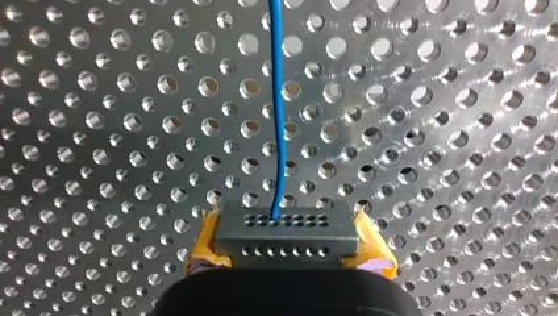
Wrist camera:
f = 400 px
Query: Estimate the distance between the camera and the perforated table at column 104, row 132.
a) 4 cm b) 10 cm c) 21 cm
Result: c)
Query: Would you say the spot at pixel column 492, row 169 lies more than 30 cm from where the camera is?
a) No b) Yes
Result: a)
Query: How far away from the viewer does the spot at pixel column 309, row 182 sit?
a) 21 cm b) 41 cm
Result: a)
